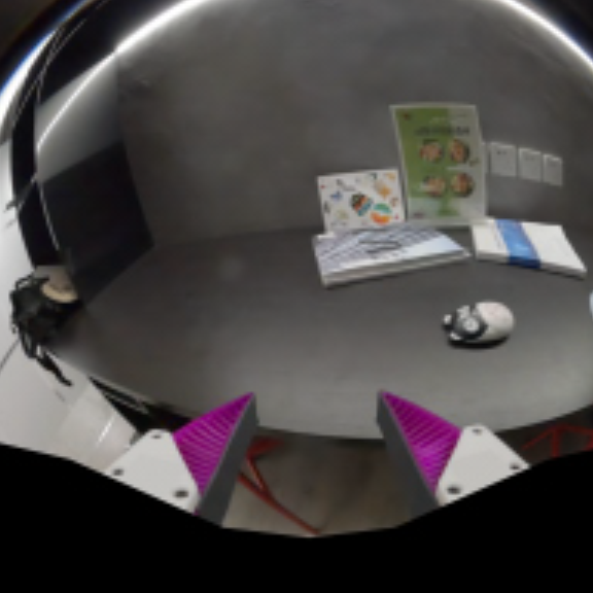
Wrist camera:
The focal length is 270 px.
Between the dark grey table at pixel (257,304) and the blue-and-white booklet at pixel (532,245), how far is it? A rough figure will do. roughly 24 inches
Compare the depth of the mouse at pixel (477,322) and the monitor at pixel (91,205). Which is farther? the monitor
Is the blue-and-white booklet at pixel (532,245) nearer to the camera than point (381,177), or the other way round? the blue-and-white booklet at pixel (532,245)
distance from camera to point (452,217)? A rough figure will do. roughly 23 inches
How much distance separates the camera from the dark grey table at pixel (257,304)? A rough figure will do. roughly 19 inches
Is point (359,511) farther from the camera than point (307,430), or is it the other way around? point (359,511)
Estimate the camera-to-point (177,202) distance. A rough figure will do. roughly 33 inches
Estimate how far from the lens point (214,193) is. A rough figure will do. roughly 31 inches
